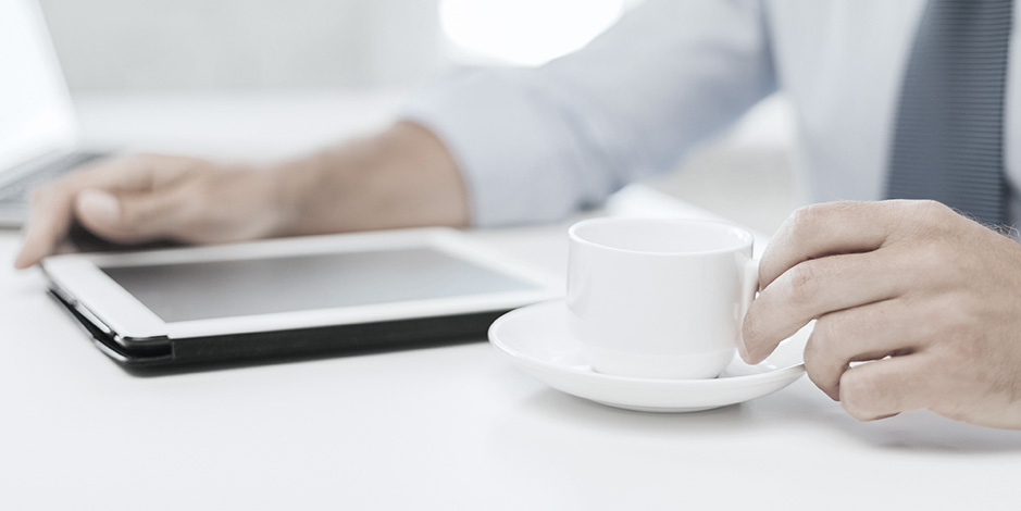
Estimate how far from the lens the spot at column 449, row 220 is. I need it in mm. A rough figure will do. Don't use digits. one thousand twenty-four millimetres
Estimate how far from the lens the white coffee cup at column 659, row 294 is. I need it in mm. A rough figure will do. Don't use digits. six hundred twenty-three millimetres
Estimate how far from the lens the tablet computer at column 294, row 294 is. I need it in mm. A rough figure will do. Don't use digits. seven hundred sixty-one millimetres
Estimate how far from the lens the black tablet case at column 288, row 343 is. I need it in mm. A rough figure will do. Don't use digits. seven hundred two millimetres
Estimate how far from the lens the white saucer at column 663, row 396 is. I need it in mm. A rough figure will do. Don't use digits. six hundred fifteen millimetres
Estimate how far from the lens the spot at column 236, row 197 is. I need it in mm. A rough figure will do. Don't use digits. nine hundred twenty-one millimetres
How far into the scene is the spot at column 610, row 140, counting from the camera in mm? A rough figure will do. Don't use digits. one thousand eighty-seven millimetres
